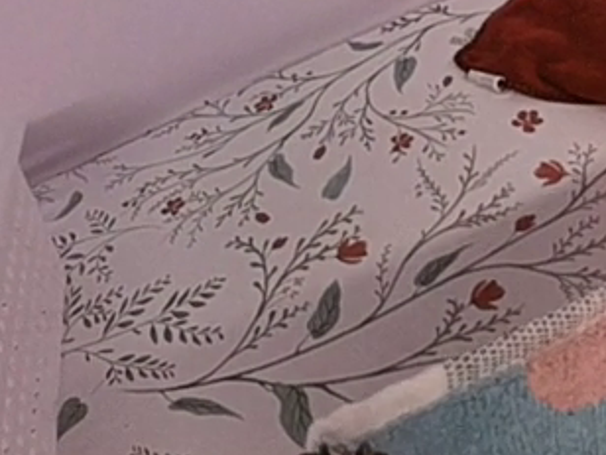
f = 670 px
Prompt: If I'm looking through this camera, how far away is pixel (x=292, y=130)?
A. 40.7 cm
B. 22.2 cm
Response: A

Prompt: When you look at this picture and think about how far things are from the camera, which would you say is nearer, pixel (x=12, y=324) or pixel (x=384, y=85)?
A. pixel (x=12, y=324)
B. pixel (x=384, y=85)
Response: A

Prompt: Checking: how far is pixel (x=300, y=418) from my camera right now?
A. 28.7 cm
B. 45.9 cm
C. 73.6 cm
D. 17.9 cm
Response: A

Prompt: distance from camera to pixel (x=530, y=247)?
A. 13.2 cm
B. 43.9 cm
C. 29.4 cm
D. 19.7 cm
Response: C

Prompt: Give the depth of pixel (x=416, y=79) relative to the camera.
A. 23.8 cm
B. 39.5 cm
Response: B

Prompt: Tell me how far into the scene pixel (x=256, y=26) sits, measured from the camera.
A. 20.6 cm
B. 45.3 cm
Response: B

Prompt: Kindly provide the distance between pixel (x=256, y=26) and pixel (x=384, y=85).
A. 18.8 cm
B. 6.5 cm
C. 11.1 cm
D. 3.9 cm
Response: C

